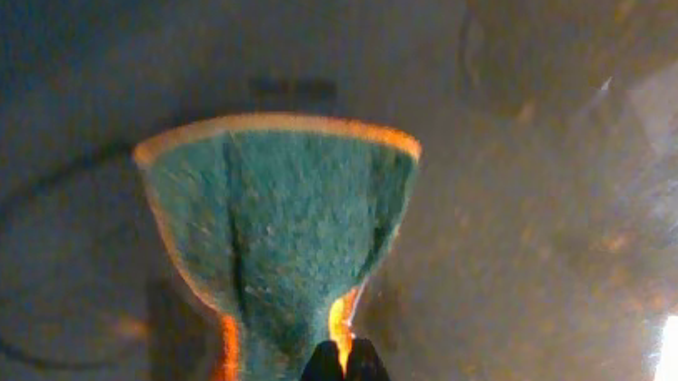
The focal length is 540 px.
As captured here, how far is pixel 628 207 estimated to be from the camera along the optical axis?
5.67 inches

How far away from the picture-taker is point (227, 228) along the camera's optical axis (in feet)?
0.344

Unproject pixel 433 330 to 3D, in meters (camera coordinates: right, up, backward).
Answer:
(0.025, -0.036, -0.140)

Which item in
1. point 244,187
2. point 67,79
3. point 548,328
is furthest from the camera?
point 548,328

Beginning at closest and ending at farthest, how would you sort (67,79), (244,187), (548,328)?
(244,187)
(67,79)
(548,328)

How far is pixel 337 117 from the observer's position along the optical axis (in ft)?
0.433

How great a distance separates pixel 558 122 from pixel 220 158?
3.49 inches

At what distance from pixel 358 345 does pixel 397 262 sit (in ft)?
0.160

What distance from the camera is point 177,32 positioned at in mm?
125

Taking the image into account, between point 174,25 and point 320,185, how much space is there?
55 millimetres

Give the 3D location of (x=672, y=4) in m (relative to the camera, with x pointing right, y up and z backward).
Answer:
(0.089, 0.050, -0.140)

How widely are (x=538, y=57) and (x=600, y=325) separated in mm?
74

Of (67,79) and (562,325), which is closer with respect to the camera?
(67,79)

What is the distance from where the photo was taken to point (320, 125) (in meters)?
0.132

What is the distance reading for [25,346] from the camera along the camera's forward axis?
0.417 ft

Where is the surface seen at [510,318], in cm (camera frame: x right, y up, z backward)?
(4.5, -3.4, -14.3)

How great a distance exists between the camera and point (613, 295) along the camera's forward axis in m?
0.146

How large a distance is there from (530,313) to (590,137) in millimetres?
49

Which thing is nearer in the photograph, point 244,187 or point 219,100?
point 244,187

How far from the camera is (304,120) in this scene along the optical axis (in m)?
0.131

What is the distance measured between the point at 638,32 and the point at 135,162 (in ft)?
0.435

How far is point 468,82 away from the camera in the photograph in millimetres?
135
